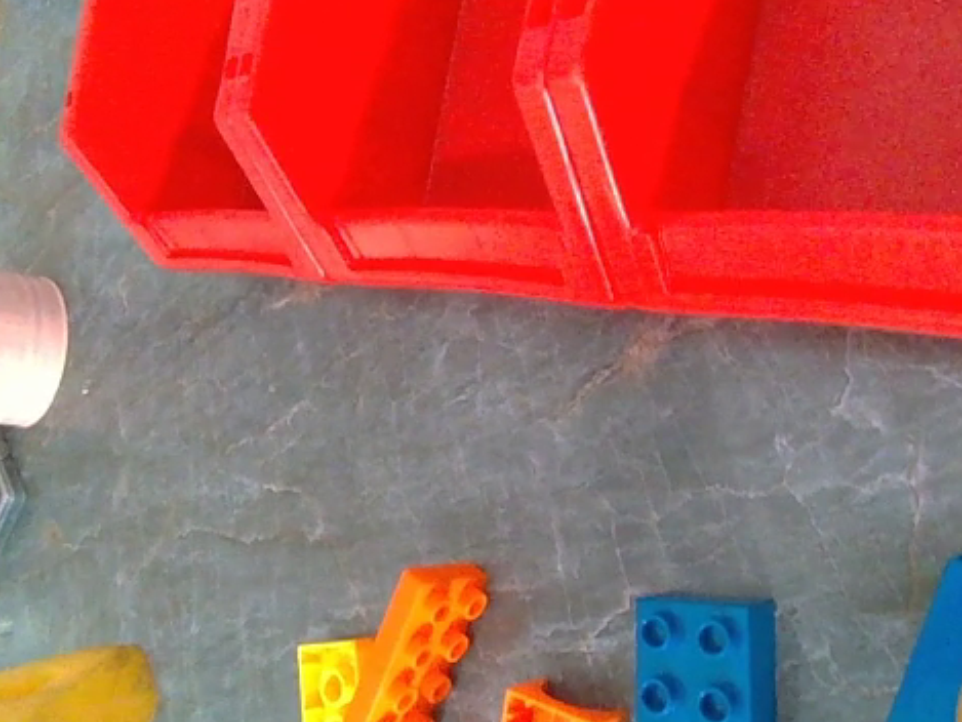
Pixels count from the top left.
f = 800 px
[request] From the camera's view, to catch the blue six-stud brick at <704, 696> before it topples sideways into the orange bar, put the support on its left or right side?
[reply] left
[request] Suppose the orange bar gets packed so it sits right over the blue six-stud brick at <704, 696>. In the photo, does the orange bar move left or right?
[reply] right
